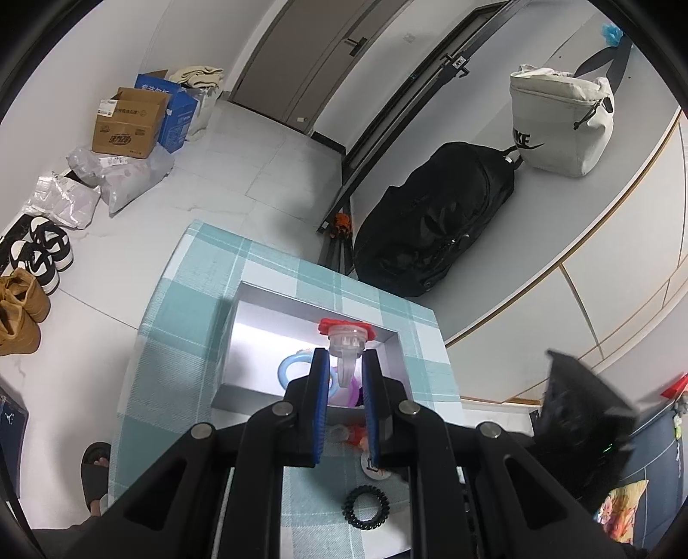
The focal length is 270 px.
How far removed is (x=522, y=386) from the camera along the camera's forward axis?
2.953 ft

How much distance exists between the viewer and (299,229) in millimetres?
1171

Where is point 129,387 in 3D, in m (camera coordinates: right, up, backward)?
(-0.174, -0.077, -0.153)

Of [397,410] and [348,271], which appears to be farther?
[348,271]

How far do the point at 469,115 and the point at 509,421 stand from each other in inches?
62.20

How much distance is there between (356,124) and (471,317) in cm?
220.6

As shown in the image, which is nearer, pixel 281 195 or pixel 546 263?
pixel 546 263

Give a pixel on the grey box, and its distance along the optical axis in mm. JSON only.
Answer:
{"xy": [258, 344], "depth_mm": 257}

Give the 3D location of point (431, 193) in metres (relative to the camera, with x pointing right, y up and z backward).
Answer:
(0.191, 0.217, -0.525)

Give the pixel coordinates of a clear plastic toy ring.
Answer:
(346, 357)

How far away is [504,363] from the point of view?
0.681m

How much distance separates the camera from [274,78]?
166.9cm

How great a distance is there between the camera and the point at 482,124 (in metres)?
0.655

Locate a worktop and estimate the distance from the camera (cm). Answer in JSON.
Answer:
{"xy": [181, 310], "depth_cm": 22.6}

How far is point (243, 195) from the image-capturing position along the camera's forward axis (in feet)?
3.573

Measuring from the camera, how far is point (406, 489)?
23.3 cm

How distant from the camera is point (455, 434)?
0.222ft

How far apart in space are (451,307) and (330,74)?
7.276 ft

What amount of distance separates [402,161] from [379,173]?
206 mm

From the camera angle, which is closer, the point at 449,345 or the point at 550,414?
the point at 550,414
